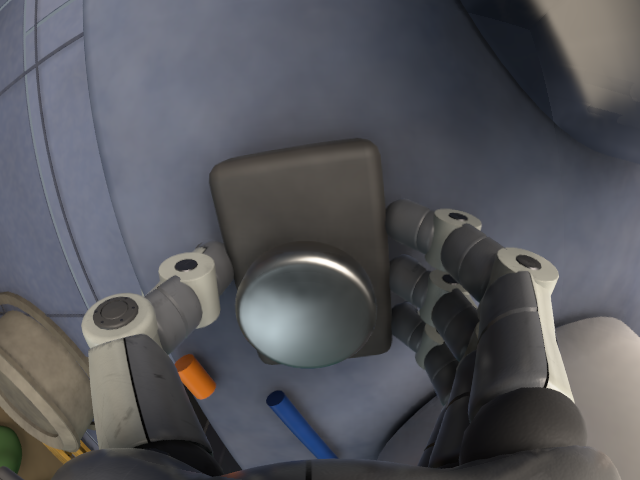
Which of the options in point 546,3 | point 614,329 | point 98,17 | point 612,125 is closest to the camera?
point 546,3

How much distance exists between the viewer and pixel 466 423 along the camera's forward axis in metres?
0.067

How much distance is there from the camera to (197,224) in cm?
17.0

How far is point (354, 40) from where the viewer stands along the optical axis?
0.133 m

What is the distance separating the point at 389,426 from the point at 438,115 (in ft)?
0.814

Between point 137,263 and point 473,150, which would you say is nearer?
point 473,150

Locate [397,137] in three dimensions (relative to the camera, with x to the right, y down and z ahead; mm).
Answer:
(40, -53, 151)

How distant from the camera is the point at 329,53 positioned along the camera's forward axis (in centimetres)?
13.6

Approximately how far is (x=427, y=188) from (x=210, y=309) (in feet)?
0.413

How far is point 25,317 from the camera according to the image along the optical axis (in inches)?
48.90

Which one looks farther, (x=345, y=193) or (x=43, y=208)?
(x=43, y=208)

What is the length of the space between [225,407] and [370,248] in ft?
0.640

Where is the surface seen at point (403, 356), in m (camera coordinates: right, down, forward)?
(0.059, 0.083, 0.204)

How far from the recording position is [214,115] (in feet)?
0.485

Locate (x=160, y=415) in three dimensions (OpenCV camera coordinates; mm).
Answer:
(-39, 43, 60)

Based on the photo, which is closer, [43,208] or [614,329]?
[614,329]

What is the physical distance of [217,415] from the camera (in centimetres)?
23.6

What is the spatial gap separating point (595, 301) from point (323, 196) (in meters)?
0.253

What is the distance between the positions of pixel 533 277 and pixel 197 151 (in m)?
0.162

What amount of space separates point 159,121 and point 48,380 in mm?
1898

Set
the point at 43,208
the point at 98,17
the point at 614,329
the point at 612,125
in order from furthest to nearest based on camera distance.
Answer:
the point at 43,208 > the point at 614,329 > the point at 98,17 > the point at 612,125

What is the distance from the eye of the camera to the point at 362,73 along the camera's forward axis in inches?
5.48

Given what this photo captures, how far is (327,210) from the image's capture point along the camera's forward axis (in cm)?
13.5
